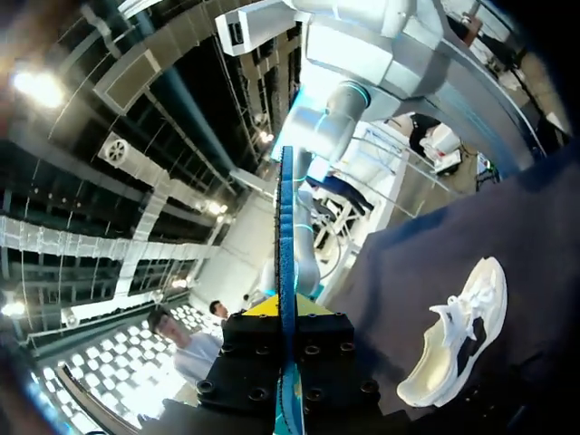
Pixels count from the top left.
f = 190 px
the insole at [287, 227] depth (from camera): 9 centimetres
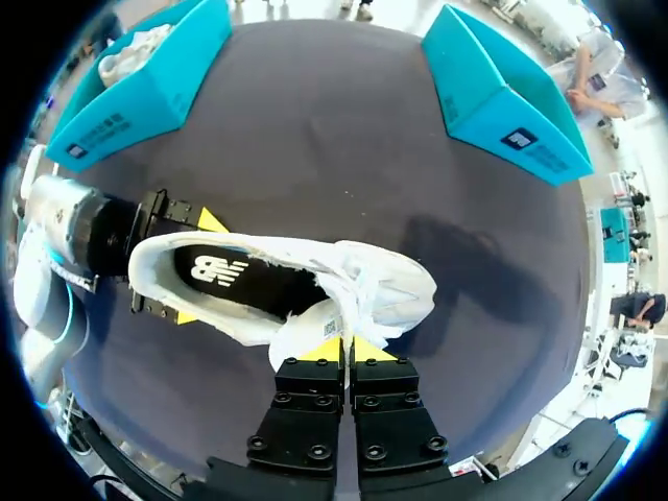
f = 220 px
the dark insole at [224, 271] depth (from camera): 19 centimetres
